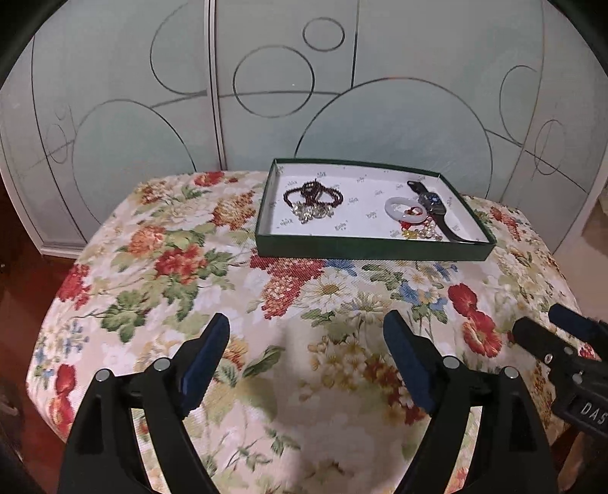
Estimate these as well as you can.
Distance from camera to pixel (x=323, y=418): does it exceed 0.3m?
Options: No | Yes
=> No
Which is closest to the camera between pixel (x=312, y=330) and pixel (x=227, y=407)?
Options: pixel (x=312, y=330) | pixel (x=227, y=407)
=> pixel (x=227, y=407)
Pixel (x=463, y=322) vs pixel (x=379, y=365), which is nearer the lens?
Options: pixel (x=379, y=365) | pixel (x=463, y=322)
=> pixel (x=379, y=365)
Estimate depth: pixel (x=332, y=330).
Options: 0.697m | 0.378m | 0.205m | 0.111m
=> 0.205m
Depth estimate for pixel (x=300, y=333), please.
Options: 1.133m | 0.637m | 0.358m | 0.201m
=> 0.201m
